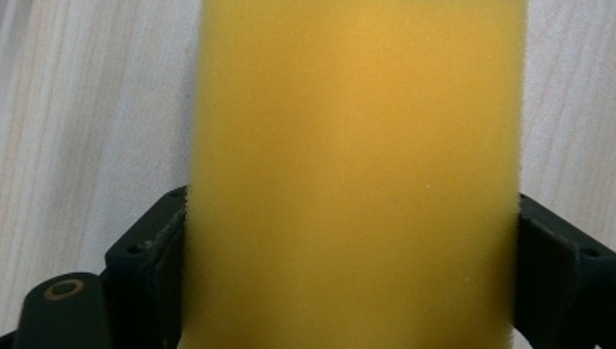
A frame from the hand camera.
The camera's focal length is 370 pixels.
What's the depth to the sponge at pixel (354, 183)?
6.9 cm
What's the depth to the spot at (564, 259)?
6.7 cm
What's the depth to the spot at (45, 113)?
11.2 cm
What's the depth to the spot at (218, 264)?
7.2 cm
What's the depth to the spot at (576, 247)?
6.6 cm
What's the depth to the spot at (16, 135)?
11.2 cm
